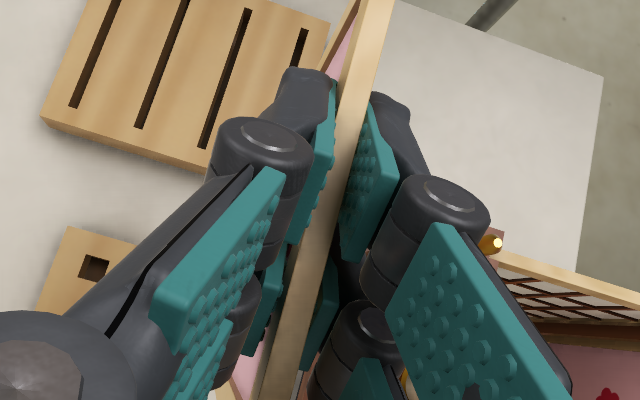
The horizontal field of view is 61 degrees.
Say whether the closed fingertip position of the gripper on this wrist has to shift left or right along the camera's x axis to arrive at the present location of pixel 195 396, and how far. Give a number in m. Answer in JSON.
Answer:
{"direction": "left", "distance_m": 0.017}

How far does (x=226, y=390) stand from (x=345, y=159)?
9.0 centimetres

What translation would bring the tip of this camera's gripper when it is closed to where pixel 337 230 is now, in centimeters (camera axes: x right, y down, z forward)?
(0.6, 0.7, 0.1)

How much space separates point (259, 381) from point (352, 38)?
7.9cm

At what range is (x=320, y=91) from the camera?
4.56 inches

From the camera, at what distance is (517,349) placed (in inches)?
2.44

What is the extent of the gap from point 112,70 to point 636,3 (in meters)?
1.629

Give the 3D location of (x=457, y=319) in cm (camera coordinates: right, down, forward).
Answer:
(1.8, 1.6, 7.3)

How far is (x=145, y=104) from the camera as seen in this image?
437mm

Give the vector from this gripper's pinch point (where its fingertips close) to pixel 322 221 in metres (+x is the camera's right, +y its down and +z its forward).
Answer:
(0.002, 0.004, -0.020)

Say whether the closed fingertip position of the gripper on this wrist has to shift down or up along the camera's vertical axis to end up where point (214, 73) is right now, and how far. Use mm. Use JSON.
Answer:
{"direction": "up", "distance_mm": 103}

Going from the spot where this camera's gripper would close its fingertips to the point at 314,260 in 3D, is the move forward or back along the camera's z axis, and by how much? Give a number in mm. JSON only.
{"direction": "back", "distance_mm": 21}

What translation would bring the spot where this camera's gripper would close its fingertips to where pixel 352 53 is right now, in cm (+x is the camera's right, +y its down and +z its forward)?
(0.9, -3.3, -1.0)

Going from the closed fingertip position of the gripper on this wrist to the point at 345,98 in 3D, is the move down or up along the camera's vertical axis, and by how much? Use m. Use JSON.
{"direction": "up", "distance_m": 0.022}

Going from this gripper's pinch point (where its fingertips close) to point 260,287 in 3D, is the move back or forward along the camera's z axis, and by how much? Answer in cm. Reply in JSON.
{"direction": "back", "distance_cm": 2.7}

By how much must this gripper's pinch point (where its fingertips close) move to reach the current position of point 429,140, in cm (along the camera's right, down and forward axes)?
(10.2, -5.5, 37.0)

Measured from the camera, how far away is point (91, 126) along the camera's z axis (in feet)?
1.354

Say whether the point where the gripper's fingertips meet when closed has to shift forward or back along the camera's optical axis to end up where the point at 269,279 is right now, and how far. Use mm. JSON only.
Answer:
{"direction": "back", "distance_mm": 23}

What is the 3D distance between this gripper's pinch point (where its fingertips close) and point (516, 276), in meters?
0.191

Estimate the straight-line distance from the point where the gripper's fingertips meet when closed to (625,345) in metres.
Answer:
0.288
